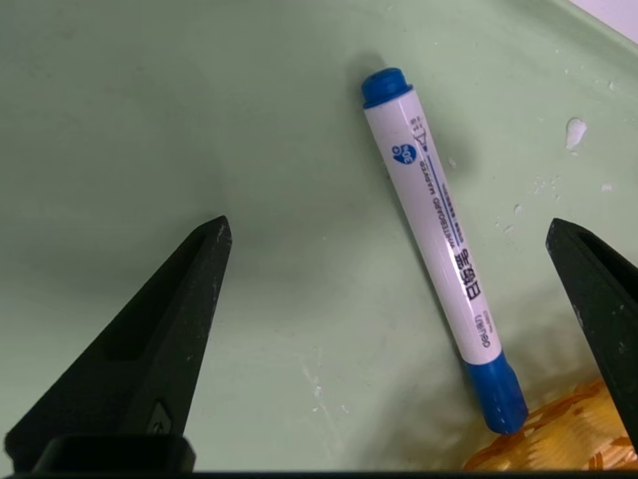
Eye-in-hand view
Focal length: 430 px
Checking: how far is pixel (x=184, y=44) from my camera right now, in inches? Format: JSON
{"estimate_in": 4.7}
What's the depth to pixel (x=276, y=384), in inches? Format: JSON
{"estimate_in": 5.9}
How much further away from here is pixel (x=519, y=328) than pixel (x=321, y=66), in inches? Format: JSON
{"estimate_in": 1.7}
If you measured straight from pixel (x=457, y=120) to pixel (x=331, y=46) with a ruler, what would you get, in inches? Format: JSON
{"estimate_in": 1.9}
